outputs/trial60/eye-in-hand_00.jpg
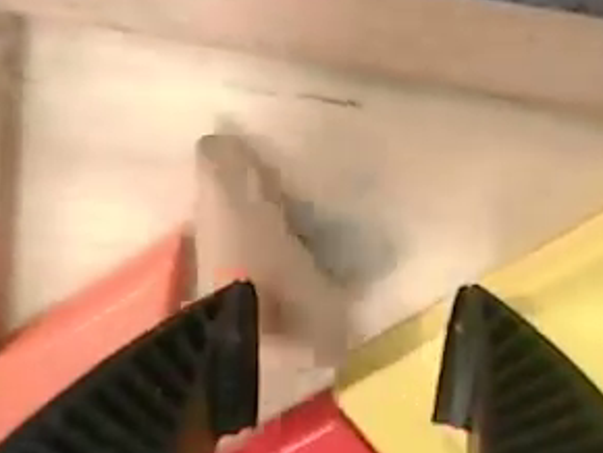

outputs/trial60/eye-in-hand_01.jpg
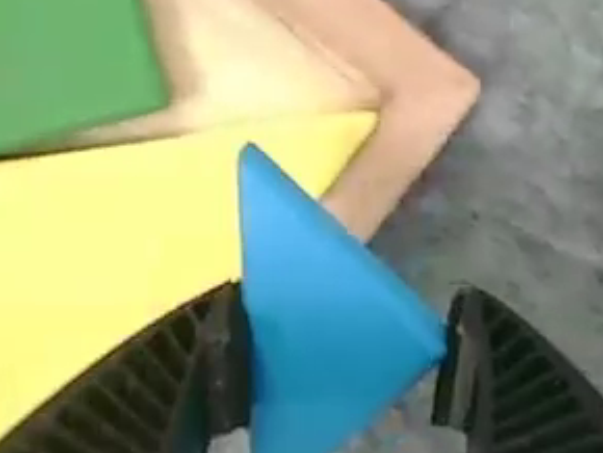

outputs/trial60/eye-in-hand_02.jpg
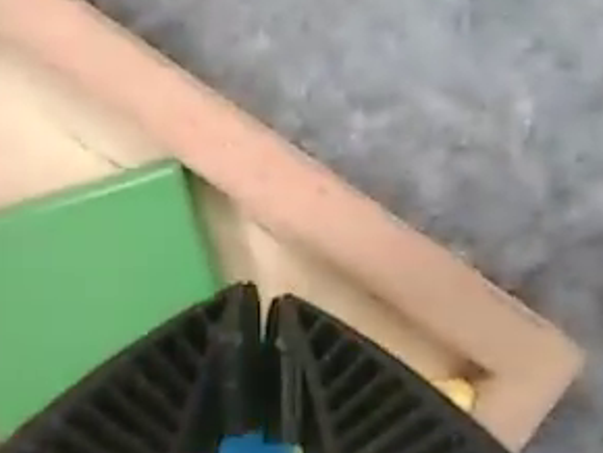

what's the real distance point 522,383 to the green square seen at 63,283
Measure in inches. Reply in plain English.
It comes to 2.6 in.

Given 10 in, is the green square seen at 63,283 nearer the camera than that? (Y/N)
Y

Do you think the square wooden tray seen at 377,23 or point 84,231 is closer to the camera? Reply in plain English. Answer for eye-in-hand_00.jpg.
The square wooden tray seen at 377,23, by the look of it.

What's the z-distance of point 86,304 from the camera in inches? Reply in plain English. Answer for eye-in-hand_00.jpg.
About 5.4 in from the camera.

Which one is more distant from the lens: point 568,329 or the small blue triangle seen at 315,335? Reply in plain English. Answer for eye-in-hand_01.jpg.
My answer is point 568,329.

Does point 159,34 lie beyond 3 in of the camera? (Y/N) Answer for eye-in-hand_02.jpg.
Y

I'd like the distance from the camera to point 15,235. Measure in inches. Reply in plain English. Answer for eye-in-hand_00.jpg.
Approximately 5.4 in.

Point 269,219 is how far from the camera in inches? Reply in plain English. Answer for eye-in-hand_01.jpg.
Approximately 4.8 in.

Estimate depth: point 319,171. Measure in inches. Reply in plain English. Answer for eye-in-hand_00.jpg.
5.2 in or so.

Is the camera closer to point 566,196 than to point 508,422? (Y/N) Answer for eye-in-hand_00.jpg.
N

